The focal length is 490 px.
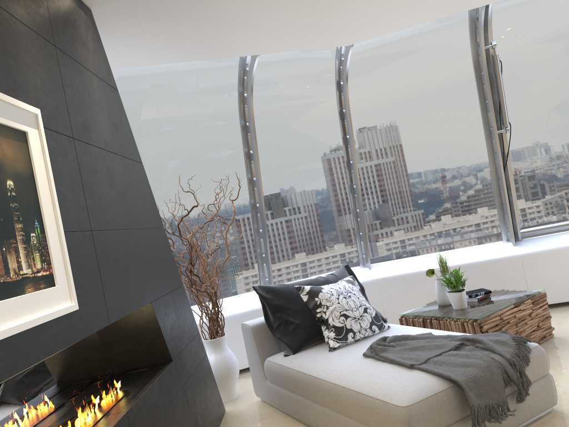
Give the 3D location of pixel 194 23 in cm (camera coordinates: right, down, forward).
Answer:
(-61, -129, 333)

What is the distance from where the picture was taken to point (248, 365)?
17.0 ft

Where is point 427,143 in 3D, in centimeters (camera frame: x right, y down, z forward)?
(164, -80, 563)

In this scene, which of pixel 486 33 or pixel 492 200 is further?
pixel 492 200

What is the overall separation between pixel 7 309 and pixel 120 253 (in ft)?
3.46

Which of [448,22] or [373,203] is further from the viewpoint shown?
[373,203]

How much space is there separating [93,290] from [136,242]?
2.30 feet

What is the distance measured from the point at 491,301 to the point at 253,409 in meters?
2.25

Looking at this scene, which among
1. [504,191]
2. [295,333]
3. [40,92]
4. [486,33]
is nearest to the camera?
[40,92]

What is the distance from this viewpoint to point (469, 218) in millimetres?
5800

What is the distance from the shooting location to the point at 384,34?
14.1 feet

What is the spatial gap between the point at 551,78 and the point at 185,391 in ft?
15.6

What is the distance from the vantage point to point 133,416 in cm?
230

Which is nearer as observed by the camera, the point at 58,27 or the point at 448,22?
the point at 58,27

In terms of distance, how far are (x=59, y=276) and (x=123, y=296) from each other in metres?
0.64

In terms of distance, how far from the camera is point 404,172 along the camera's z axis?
5.78 m

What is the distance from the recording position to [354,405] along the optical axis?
2.88 metres

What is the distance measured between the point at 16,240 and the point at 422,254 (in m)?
5.12

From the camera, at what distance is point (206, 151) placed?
526 cm

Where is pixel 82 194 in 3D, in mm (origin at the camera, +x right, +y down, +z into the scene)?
(-919, -87, 2241)

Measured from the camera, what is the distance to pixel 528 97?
17.3 feet

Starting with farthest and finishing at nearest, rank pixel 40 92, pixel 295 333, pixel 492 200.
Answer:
pixel 492 200 → pixel 295 333 → pixel 40 92

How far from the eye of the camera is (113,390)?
2527mm
